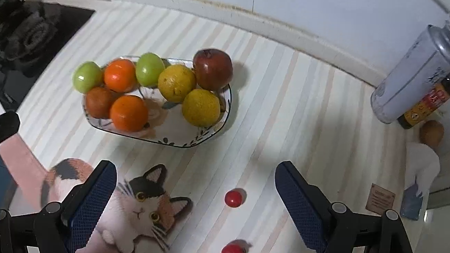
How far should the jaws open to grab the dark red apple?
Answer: The dark red apple: about 0.059 m.
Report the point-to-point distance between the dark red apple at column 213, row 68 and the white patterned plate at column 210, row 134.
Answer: Looks like 0.098 m.
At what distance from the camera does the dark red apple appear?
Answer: Estimated at 0.304 m.
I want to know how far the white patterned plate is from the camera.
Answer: Estimated at 0.320 m.
